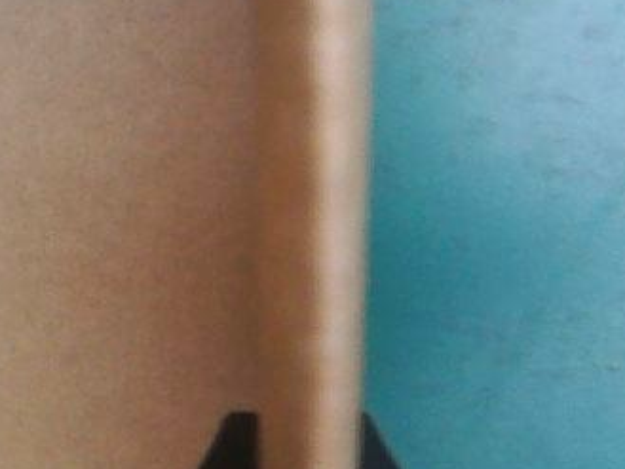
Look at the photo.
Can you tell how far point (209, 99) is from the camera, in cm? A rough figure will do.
13

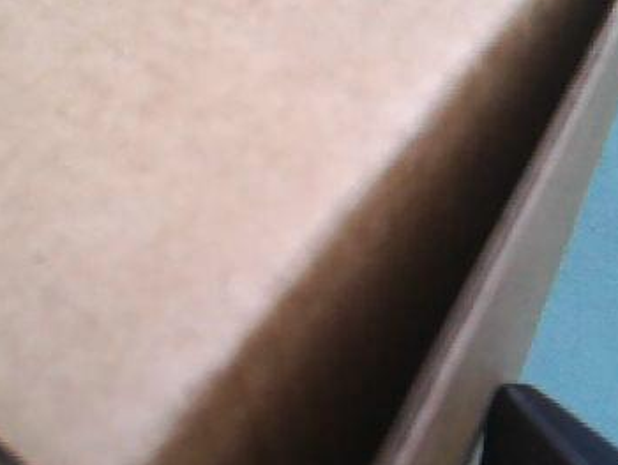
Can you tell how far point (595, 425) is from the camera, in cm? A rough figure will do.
25

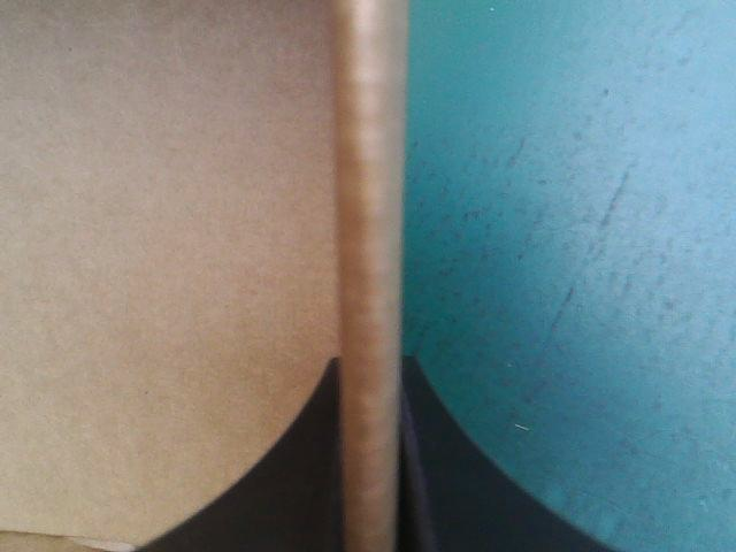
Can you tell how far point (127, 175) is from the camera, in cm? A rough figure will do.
13

